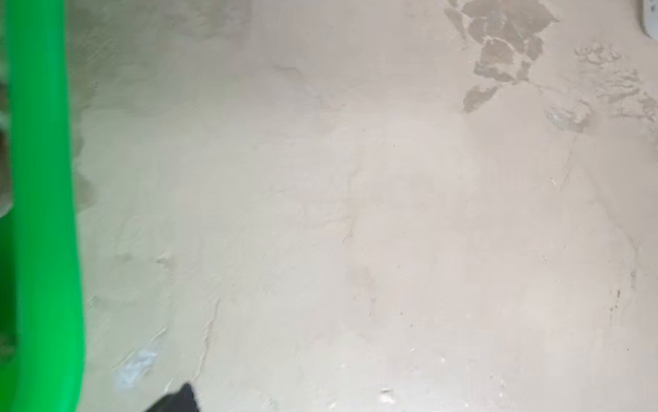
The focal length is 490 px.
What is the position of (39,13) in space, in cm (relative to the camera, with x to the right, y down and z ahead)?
(-9.5, -6.2, 18.3)

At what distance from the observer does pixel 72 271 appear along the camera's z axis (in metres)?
0.18

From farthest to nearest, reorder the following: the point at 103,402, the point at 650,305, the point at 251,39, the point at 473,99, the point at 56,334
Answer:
the point at 650,305 → the point at 473,99 → the point at 251,39 → the point at 103,402 → the point at 56,334

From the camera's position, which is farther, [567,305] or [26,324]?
[567,305]

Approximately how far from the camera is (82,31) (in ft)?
0.89

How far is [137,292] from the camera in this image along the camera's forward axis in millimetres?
272

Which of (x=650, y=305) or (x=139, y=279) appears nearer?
(x=139, y=279)

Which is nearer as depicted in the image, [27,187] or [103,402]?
[27,187]

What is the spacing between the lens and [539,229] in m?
0.33

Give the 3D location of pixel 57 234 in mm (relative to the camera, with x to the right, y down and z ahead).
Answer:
(-84, 7, 180)

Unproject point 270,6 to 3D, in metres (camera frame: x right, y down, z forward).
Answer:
(-0.034, -0.113, 0.296)

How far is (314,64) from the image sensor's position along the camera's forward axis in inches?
11.84

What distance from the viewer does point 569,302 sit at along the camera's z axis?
33.7 cm

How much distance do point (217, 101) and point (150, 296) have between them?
100 mm

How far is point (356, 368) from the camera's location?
296mm

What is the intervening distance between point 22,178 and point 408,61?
0.22m

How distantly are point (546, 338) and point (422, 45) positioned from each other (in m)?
0.21

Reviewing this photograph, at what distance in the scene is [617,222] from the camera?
0.35 m

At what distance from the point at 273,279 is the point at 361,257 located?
5.2cm

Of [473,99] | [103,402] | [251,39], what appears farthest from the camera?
[473,99]

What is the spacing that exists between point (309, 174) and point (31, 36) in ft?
0.48

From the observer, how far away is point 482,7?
0.33 meters

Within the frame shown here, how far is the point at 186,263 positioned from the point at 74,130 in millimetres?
81
